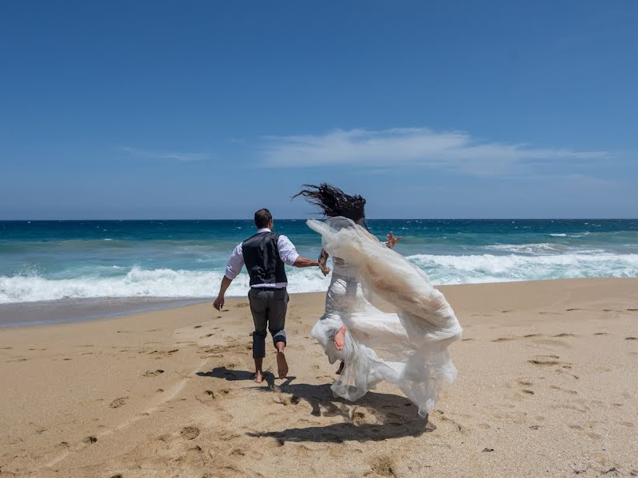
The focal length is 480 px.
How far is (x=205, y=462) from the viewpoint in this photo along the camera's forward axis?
324cm

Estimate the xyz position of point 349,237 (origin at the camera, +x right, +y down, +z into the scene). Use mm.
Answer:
(241, -15, 3753)

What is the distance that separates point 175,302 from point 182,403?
7.45 metres

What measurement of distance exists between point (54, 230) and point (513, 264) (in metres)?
48.7

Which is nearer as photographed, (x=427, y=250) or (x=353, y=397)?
(x=353, y=397)

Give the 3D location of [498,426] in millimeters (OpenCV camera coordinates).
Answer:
(1378, 1440, 3652)

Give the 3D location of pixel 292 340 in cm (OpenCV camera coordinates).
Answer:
(-38, 146, 692)

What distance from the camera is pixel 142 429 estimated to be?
386 cm

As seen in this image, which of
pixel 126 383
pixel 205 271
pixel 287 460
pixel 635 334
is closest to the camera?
pixel 287 460

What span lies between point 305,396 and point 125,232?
48.2 m

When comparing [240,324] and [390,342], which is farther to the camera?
[240,324]

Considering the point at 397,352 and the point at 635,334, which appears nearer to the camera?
the point at 397,352

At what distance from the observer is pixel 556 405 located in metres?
3.99

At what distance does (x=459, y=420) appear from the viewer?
3812 mm

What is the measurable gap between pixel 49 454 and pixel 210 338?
3702mm

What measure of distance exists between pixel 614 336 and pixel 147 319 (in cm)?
766

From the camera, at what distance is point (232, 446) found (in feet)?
11.3

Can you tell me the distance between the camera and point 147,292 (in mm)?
13080

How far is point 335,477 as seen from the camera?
10.0 ft

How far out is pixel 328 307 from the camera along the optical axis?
4.31m

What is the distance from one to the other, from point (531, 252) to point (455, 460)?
24.1 meters

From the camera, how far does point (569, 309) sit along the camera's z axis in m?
8.62

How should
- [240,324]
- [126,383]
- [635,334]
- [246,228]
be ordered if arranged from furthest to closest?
1. [246,228]
2. [240,324]
3. [635,334]
4. [126,383]
